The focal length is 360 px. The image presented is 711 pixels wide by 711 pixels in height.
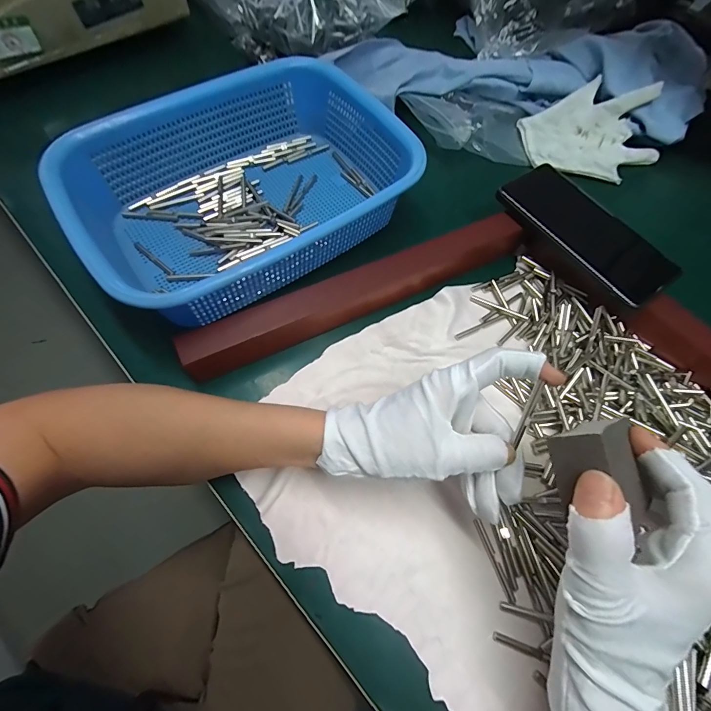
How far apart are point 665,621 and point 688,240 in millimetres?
583

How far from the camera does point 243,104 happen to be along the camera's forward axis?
35.9 centimetres

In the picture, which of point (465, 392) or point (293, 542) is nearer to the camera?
point (465, 392)

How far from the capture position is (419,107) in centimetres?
40.8

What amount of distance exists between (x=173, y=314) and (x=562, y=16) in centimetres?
59.4

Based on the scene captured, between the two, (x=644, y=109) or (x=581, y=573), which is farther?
(x=644, y=109)

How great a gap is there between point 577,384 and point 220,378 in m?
0.294

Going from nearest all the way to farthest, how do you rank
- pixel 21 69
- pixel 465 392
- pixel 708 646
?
pixel 465 392
pixel 708 646
pixel 21 69

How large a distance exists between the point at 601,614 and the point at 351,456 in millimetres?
133

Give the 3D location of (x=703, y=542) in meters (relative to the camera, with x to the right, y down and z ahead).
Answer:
(0.154, 0.083, 0.157)

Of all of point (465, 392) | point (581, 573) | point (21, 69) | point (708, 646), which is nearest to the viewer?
point (581, 573)

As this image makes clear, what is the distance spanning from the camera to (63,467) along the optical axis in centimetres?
21.7

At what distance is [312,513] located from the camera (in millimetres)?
256

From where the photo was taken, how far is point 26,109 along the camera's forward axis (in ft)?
1.392

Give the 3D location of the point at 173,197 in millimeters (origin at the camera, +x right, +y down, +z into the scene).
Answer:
(-188, -163, 366)

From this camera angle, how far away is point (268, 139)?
0.399 m

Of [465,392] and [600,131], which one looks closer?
[465,392]

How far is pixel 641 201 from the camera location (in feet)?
1.735

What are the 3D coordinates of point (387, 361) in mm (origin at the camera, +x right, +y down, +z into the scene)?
(28, 5, 309)

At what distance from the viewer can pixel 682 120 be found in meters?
0.404

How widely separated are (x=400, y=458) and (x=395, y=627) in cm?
12.0

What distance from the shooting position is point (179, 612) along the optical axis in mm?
350

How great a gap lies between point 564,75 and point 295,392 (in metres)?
0.498
